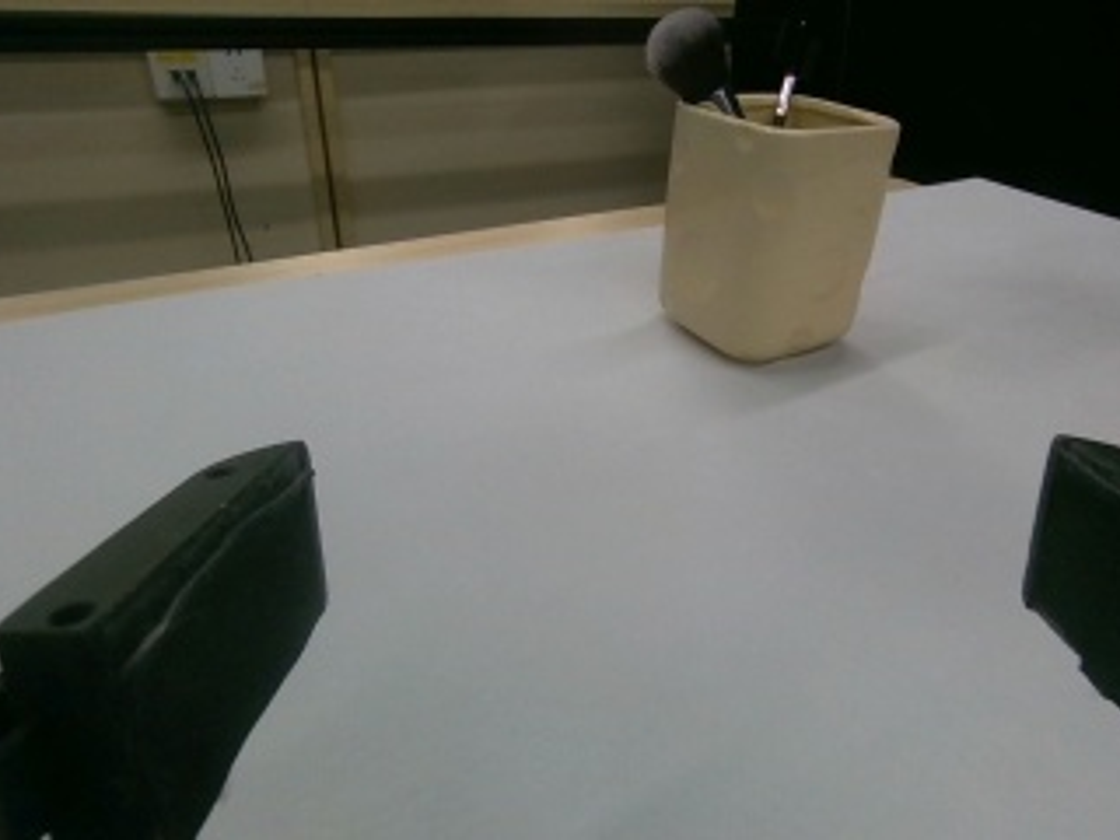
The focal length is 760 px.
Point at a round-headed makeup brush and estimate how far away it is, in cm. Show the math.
Position in the image: (687, 54)
Edge pixels: (651, 73), (730, 60)
Size in the image = √((730 − 651)² + (73 − 60)²) = 80 px
Actual size ≈ 3.5 cm
Depth = focal length × actual size / size in the image = 760 × 3.5 / 80 = 33.2 cm
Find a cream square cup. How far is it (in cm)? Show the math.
Position in the image: (771, 225)
Edge pixels: (666, 217), (872, 239)
Size in the image = √((872 − 666)² + (239 − 217)²) = 207 px
Actual size ≈ 9.5 cm
Depth = focal length × actual size / size in the image = 760 × 9.5 / 207 = 34.9 cm
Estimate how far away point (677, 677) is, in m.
0.209
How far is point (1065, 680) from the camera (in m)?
0.215
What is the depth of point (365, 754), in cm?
18.5
